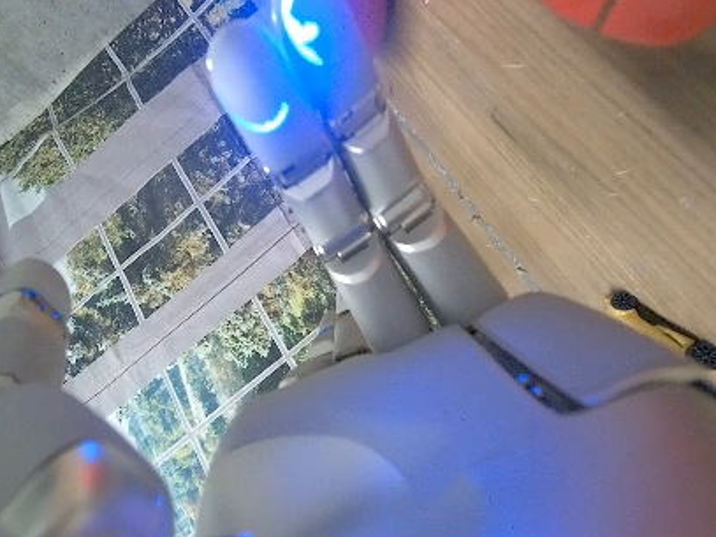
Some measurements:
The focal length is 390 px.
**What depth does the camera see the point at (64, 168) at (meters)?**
About 0.833 m

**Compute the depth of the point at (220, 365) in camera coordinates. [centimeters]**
About 65.4 cm

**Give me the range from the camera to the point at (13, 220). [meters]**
About 0.829 m

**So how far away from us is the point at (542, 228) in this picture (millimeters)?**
About 273 mm

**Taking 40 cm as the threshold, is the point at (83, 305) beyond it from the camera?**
Yes

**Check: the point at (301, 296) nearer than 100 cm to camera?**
Yes

